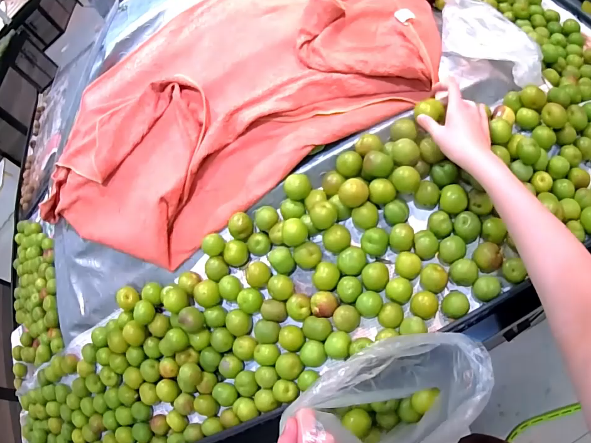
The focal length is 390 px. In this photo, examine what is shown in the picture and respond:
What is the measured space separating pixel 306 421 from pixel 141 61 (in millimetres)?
637

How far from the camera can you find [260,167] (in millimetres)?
580

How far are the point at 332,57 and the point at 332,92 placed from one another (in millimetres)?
54

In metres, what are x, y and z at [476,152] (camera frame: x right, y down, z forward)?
(0.210, -0.086, 0.417)

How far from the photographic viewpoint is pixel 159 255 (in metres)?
0.572

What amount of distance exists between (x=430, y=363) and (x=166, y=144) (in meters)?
0.511

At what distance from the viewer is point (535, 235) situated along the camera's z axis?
0.329 m

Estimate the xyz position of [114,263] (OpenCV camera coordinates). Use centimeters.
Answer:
(-32.4, 6.6, 63.4)

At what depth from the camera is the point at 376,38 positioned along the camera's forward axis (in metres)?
0.563

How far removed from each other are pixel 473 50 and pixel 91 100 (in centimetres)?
67.2

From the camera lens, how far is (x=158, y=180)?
0.595 meters

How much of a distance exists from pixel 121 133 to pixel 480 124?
1.821 feet

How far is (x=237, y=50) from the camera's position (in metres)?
0.589

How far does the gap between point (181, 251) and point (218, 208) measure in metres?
0.091

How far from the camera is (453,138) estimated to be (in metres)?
0.436

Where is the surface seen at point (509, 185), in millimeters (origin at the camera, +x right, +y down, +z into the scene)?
(225, -43, 366)

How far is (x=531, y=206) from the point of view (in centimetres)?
33.8

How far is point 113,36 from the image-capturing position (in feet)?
2.106
